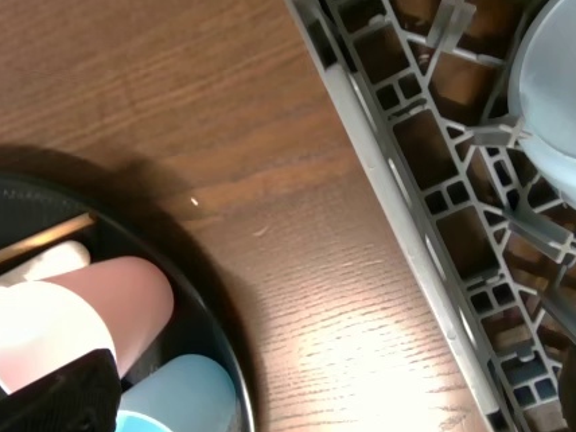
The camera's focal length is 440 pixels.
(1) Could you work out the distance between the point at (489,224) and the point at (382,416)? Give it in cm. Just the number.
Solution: 15.6
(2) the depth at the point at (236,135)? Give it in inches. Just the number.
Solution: 11.2
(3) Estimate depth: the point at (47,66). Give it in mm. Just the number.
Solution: 308
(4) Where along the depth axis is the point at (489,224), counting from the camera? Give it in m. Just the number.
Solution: 0.238
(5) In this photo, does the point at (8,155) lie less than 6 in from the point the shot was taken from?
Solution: nope
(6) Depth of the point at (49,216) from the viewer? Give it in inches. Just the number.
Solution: 12.6
